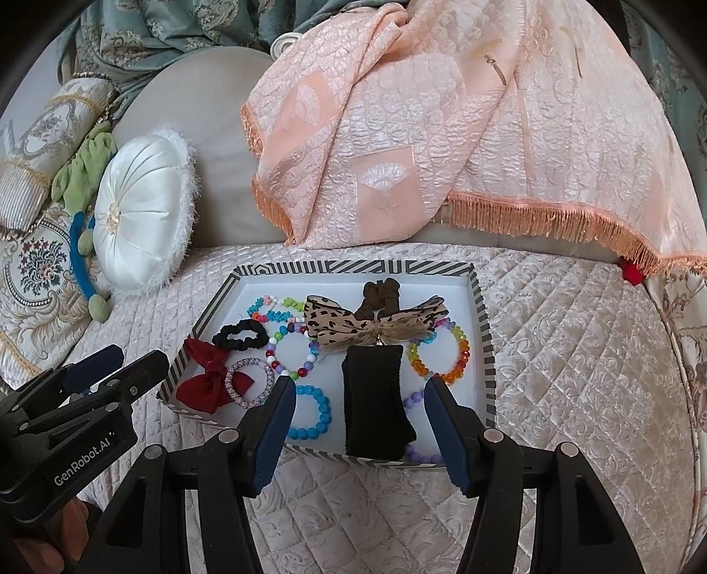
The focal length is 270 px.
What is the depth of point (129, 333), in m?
0.384
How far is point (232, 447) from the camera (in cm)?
6.9
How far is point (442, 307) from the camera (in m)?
0.267
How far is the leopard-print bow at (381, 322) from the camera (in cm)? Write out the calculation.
Real span ≈ 13.0 cm
Endpoints: (306, 322), (434, 323)
Span in pixels = √((434 − 306)² + (323 − 322)²) = 128 px
Depth = focal length × real span / span in pixels = 270 × 13.0 / 128 = 27.4 cm
